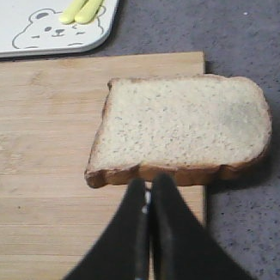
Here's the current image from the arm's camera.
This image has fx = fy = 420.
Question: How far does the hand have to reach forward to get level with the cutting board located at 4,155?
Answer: I'd say 22.2 cm.

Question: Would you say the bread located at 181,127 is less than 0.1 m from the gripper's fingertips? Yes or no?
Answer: No.

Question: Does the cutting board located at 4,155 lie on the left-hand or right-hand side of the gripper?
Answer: Going by the photo, left.

